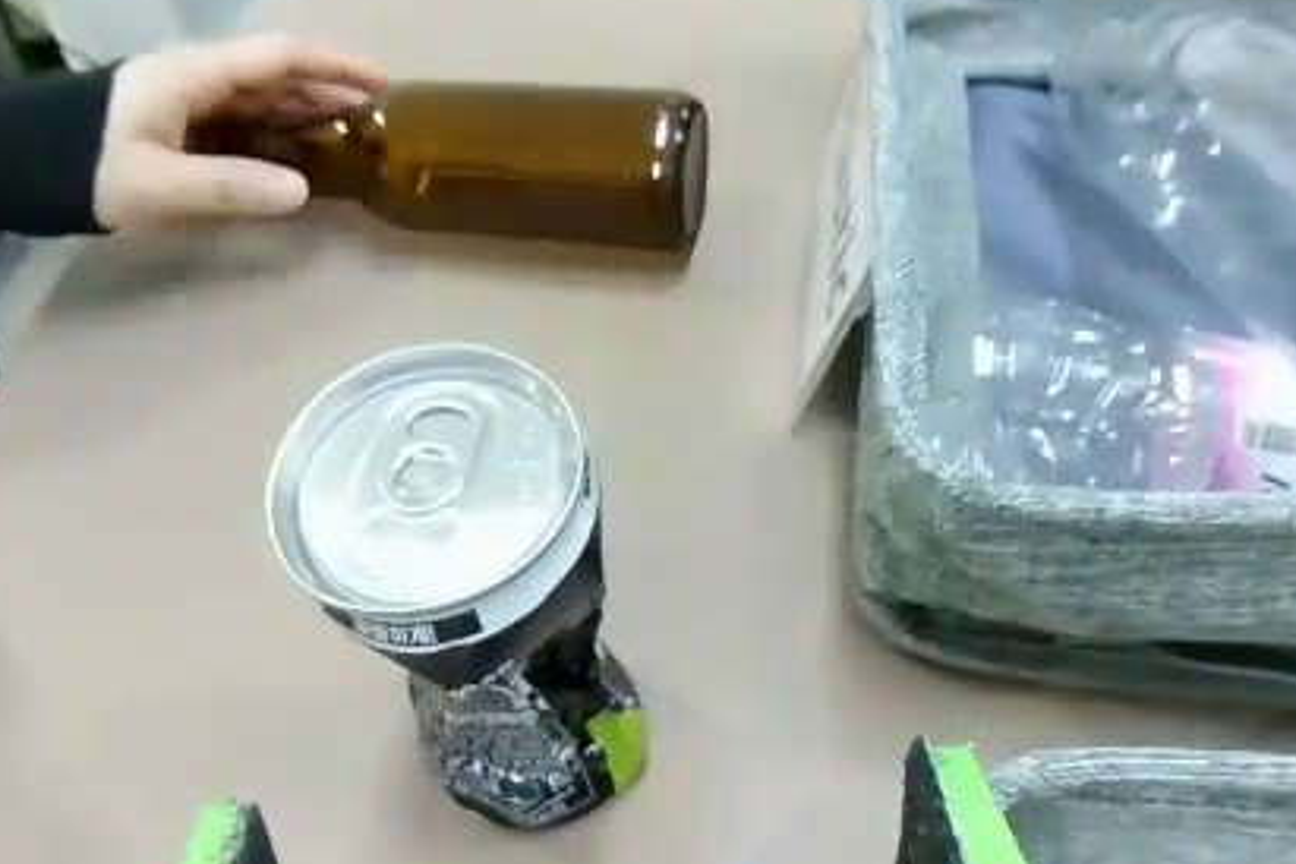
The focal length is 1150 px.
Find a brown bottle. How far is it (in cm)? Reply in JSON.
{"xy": [471, 159], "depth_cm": 37.0}
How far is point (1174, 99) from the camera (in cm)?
37.5
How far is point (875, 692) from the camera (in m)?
0.28
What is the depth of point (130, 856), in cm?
28.6
